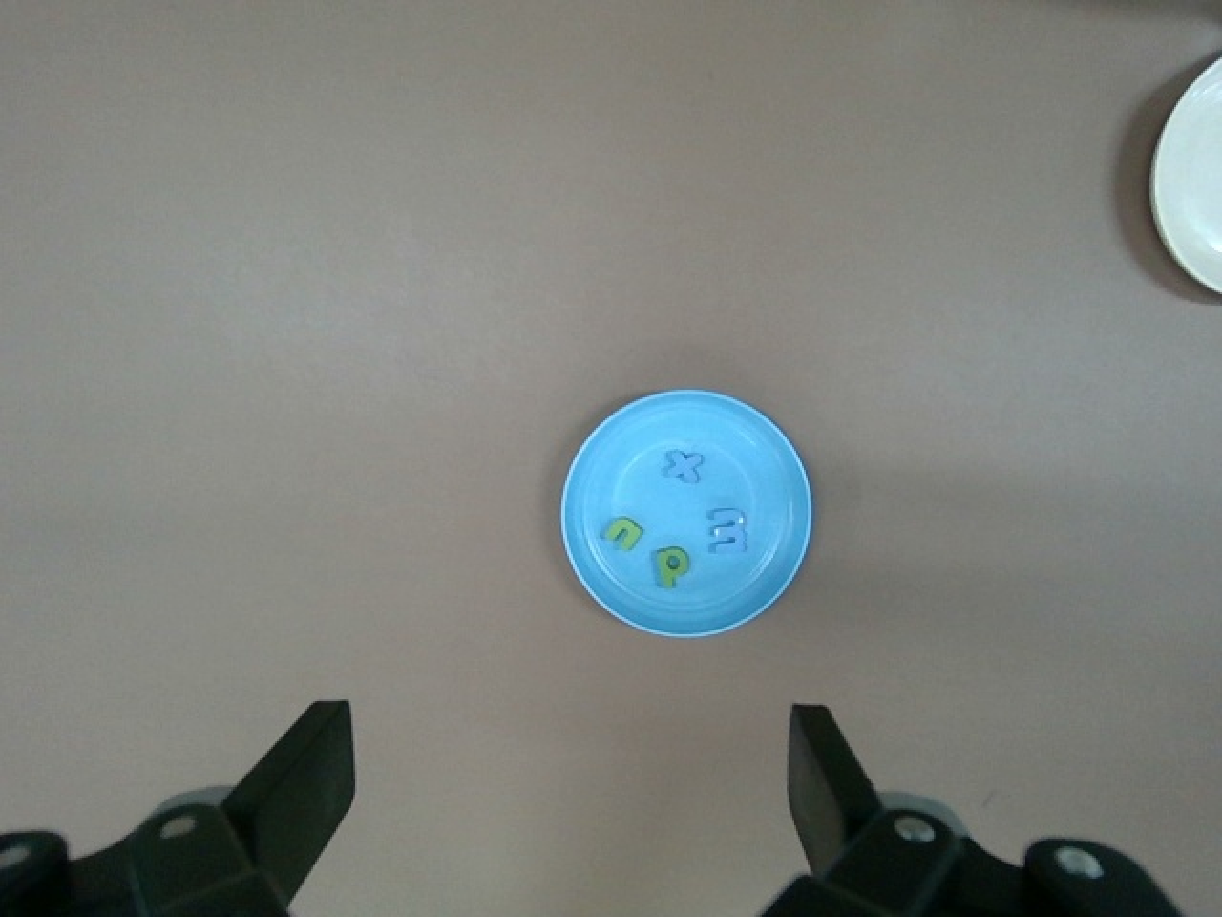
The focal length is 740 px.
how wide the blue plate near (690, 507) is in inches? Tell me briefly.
7.9 inches wide.
